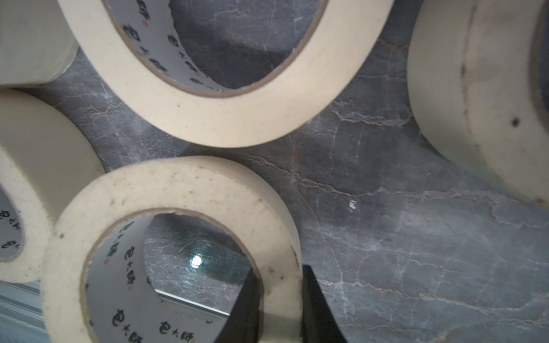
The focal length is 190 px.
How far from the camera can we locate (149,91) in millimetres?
75

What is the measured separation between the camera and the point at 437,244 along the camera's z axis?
0.117 metres

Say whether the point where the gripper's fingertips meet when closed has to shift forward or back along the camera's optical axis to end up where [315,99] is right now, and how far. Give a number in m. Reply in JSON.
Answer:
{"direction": "back", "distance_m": 0.028}

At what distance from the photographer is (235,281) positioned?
15.1 cm

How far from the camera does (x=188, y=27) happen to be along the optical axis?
3.91 inches

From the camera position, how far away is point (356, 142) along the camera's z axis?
0.105 meters

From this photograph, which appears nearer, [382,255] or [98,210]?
[98,210]

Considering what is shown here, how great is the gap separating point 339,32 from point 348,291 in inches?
5.83

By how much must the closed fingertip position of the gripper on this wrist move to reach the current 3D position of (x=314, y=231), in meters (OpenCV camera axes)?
(0.023, -0.011, 0.031)

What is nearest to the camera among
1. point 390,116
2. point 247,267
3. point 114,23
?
point 114,23

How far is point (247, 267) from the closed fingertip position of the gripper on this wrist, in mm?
58

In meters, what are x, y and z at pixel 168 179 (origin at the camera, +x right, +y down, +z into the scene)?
(-0.044, 0.005, 0.077)

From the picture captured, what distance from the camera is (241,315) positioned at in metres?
0.067

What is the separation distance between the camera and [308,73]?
6.5 cm

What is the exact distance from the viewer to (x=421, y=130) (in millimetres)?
96

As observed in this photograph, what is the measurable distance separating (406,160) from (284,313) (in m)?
0.092

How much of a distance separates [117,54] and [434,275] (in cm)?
19.8

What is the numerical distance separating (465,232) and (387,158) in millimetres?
63

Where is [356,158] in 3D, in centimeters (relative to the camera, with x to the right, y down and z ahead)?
(4.4, -0.4, 10.7)

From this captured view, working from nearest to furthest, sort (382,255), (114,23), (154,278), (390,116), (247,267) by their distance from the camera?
(114,23)
(390,116)
(382,255)
(247,267)
(154,278)

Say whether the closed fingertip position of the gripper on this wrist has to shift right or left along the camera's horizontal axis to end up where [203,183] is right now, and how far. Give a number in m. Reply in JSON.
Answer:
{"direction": "left", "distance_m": 0.030}

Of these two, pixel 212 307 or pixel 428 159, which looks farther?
pixel 212 307

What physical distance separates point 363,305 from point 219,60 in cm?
17.7

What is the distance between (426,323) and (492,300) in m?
0.042

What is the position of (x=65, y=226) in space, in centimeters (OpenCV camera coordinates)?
(-9.0, 2.3, 8.2)

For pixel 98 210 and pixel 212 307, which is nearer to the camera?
pixel 98 210

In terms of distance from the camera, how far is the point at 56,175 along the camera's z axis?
0.112m
